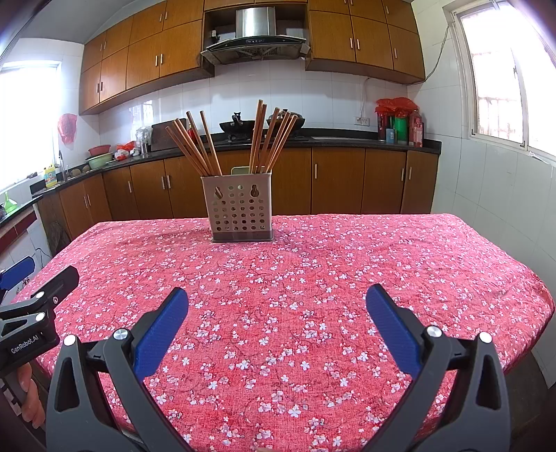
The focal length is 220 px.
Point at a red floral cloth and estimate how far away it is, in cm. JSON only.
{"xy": [278, 358], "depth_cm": 20.2}
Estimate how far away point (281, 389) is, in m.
0.166
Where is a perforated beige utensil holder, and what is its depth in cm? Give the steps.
Pixel: (238, 200)
Endpoints: (207, 208), (271, 206)
Size in pixels = sqrt((271 - 207)^2 + (208 - 206)^2) = 64 px
True size ≈ 12.8 cm
Distance = focal length * true size / size in pixels = 220 * 12.8 / 64 = 44.0 cm
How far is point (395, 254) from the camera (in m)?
0.377
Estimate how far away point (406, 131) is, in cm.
163.4
